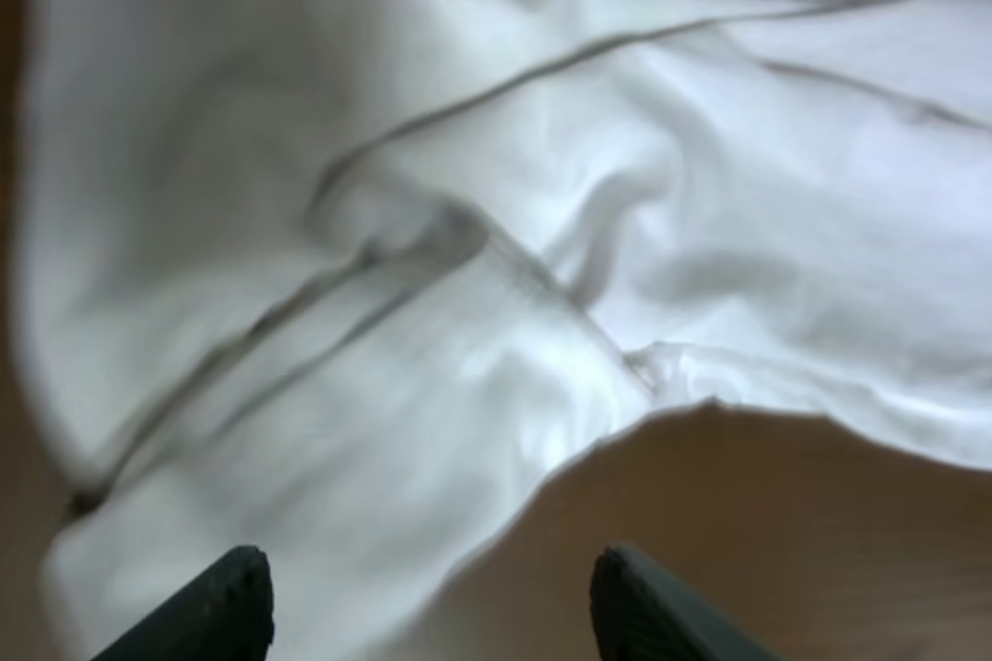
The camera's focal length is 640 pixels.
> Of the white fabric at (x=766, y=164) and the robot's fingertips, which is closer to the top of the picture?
the white fabric at (x=766, y=164)
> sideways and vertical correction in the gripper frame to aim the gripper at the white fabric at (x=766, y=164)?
right by 132 mm, up by 28 mm
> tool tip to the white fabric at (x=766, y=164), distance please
231 mm
